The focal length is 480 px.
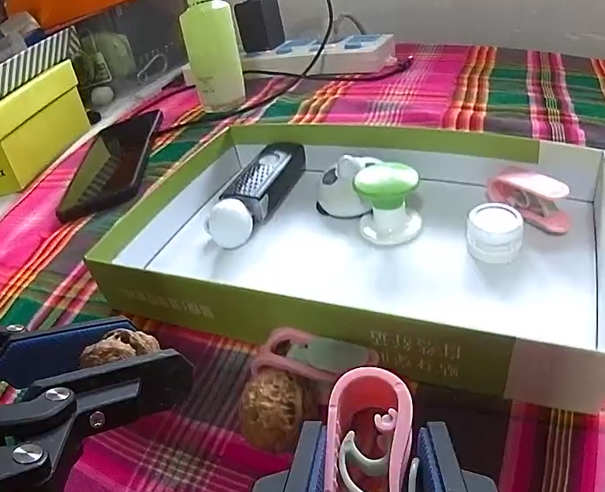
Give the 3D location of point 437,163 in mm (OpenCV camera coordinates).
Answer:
(77, -50, 270)

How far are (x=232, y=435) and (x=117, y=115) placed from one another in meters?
0.514

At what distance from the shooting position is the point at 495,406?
0.156 m

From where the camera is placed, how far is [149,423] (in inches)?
7.27

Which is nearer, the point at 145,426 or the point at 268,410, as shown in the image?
the point at 268,410

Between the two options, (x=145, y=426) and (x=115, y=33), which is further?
(x=115, y=33)

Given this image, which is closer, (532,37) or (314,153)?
(314,153)

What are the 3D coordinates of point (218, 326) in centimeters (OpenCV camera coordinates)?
(-3.7, 3.5, 20.6)

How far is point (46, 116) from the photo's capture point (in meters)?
0.478

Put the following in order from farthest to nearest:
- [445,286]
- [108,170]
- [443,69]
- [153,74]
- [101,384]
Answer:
1. [153,74]
2. [443,69]
3. [108,170]
4. [445,286]
5. [101,384]

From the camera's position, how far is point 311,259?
243mm

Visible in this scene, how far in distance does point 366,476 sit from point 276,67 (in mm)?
483

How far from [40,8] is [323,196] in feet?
1.958

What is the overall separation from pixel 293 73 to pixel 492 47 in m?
0.235

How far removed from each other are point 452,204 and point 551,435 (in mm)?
147

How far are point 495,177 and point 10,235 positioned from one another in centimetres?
38.6

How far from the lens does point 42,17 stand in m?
0.571

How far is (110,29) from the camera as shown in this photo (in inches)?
23.00

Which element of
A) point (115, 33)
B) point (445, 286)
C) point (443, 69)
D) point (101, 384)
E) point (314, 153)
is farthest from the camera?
point (115, 33)

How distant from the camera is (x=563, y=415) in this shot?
145 mm

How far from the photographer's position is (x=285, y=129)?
1.000 ft

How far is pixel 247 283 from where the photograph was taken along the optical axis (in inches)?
9.39

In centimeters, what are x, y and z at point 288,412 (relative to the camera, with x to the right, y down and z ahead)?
(-0.5, 5.5, 15.1)
